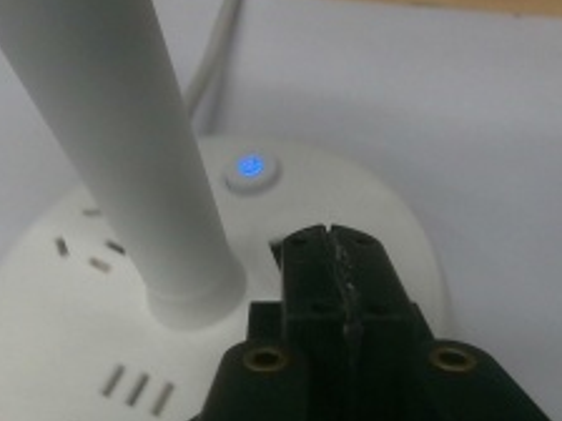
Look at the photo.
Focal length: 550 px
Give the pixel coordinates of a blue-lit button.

(249, 169)

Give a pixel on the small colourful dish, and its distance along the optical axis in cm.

There isn't a small colourful dish in this view.

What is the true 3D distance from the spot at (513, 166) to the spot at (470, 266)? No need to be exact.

~5cm

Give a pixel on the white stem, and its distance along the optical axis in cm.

(99, 121), 8cm

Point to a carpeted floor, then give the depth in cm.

I don't see the carpeted floor anywhere in the frame.

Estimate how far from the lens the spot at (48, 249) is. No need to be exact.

~15cm

